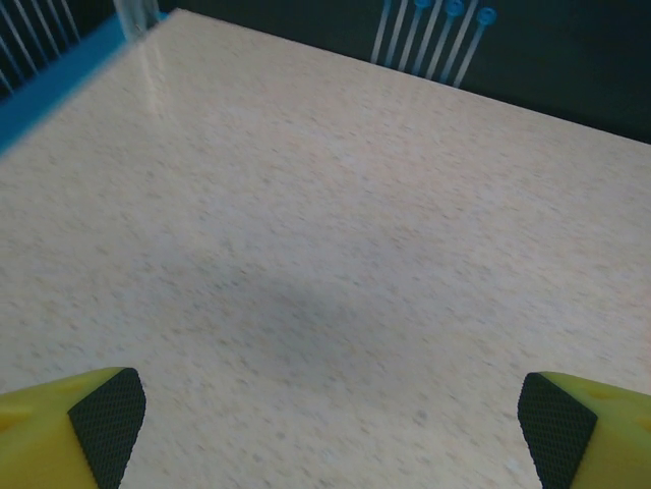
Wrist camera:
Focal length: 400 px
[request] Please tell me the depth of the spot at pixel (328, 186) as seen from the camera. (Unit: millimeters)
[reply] approx. 376 millimeters
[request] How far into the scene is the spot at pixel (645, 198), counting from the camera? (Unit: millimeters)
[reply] approx. 428 millimeters
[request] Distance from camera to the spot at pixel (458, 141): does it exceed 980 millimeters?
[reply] nope
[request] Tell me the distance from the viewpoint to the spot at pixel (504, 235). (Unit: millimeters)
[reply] approx. 368 millimeters
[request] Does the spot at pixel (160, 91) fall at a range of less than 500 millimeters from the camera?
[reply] yep
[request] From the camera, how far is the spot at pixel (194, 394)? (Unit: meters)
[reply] approx. 0.255 meters
